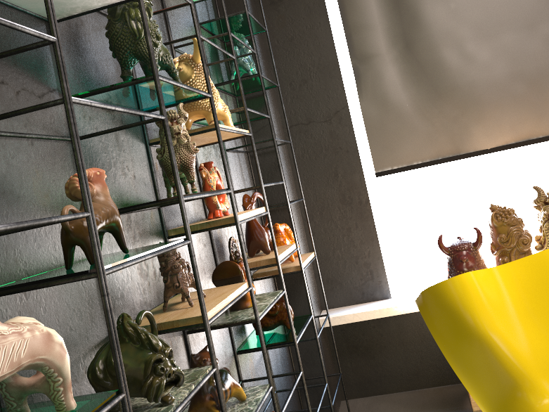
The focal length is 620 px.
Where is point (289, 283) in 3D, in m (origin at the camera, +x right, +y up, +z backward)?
(0.09, -0.45, -3.68)

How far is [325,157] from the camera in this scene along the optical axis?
389 cm

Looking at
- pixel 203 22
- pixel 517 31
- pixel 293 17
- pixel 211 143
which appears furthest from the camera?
pixel 293 17

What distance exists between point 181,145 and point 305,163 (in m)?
2.10

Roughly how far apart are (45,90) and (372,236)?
2.61m

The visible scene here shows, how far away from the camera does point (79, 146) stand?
3.84 ft

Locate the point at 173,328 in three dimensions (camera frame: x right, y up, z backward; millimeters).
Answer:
(-269, -324, -1688)

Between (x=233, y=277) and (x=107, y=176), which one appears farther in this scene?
(x=233, y=277)

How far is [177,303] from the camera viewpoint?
1.99 meters

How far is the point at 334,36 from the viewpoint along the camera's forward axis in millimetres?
3936

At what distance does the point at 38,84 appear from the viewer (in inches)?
61.9

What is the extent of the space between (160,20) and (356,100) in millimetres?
1829

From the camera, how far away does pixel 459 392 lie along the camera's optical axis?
3695mm

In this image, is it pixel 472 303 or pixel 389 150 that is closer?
pixel 472 303

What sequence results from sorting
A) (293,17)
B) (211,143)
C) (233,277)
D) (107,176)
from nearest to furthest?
(107,176)
(233,277)
(211,143)
(293,17)

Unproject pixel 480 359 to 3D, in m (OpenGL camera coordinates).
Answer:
(0.77, -0.57, -2.40)

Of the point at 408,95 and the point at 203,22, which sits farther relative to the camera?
the point at 408,95

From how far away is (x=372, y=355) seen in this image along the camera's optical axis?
12.8 feet

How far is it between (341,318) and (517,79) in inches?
68.9

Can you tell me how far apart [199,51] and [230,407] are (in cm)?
122

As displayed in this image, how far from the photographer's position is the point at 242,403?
2.01 metres

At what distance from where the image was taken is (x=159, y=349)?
1.31m

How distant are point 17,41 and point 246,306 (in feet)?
4.20
